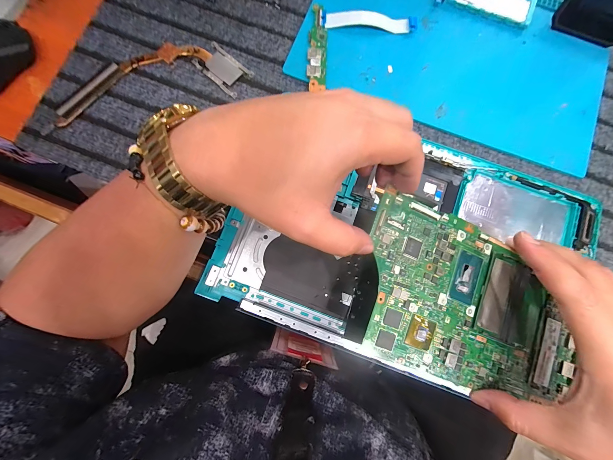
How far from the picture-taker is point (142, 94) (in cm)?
29.2

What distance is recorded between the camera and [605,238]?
0.903ft

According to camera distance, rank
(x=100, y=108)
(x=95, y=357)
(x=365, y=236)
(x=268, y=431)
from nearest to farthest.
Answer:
(x=365, y=236) → (x=95, y=357) → (x=268, y=431) → (x=100, y=108)

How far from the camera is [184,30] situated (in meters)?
0.305

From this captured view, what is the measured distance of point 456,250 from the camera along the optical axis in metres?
0.221

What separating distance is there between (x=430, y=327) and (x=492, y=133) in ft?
0.755

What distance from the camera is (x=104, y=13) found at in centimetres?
30.8

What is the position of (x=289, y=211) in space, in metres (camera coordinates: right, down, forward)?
(-0.010, -0.011, 0.154)

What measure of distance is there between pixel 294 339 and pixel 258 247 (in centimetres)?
20.9

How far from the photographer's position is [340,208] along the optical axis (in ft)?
0.881

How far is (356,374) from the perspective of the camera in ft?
1.171

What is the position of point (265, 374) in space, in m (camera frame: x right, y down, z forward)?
(-0.048, 0.169, 0.308)

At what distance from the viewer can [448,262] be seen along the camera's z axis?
219 millimetres

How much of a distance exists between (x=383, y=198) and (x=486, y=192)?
0.479 feet

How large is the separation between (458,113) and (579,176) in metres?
0.144

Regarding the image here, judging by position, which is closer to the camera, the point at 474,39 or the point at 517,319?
the point at 517,319

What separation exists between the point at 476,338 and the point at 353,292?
10.8 cm

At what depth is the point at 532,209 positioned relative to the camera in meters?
0.279

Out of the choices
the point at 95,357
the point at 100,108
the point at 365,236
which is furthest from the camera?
the point at 100,108

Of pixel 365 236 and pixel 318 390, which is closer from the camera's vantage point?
pixel 365 236

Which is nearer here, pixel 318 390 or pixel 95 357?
pixel 95 357

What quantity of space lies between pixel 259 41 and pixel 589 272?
0.375 m

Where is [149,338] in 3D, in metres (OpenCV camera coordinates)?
(-0.256, 0.177, 0.427)
